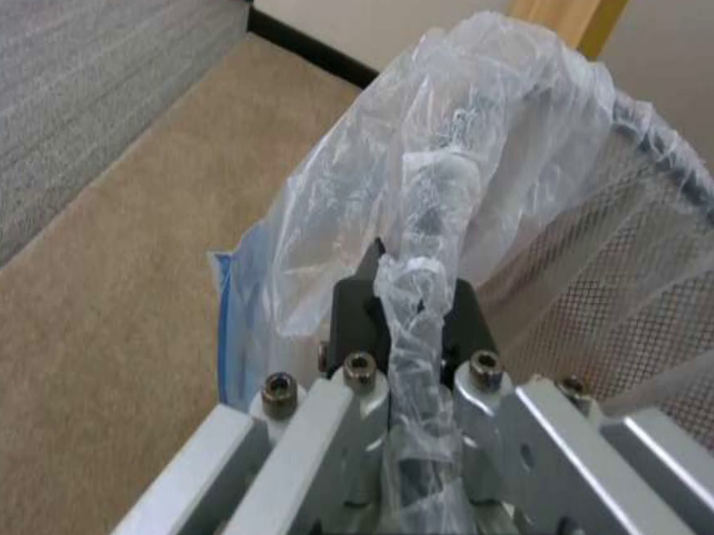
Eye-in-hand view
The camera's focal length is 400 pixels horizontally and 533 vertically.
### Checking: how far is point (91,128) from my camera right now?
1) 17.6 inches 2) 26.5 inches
2

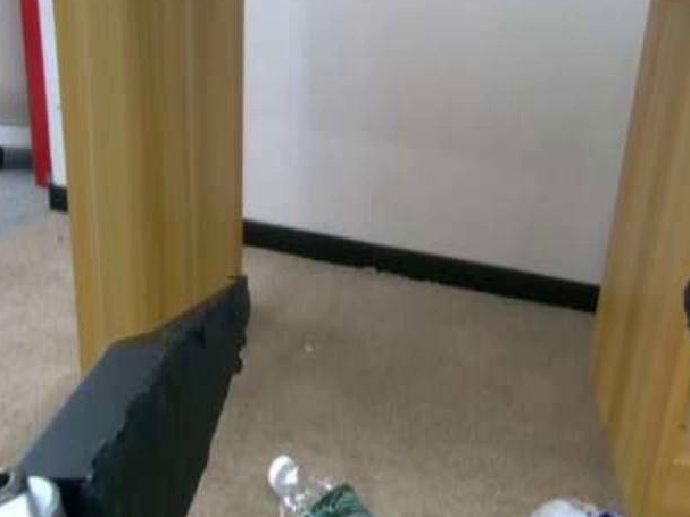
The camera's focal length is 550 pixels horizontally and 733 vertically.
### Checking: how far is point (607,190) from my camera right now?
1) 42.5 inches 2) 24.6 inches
1

